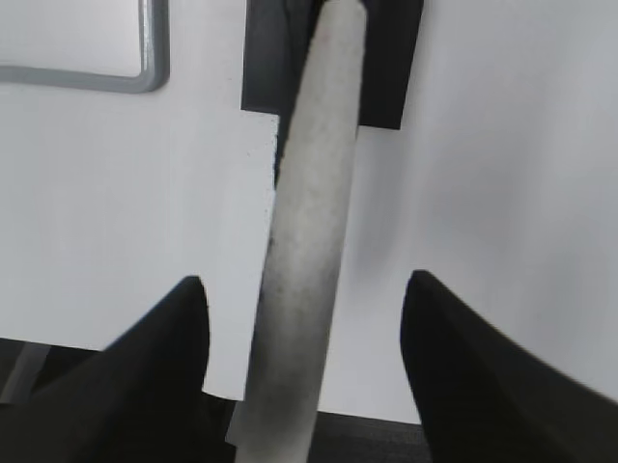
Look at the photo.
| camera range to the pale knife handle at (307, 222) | 98mm |
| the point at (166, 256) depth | 265mm |
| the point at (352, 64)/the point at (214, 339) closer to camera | The point at (352, 64) |
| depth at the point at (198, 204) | 252mm |
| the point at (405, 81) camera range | 221mm |
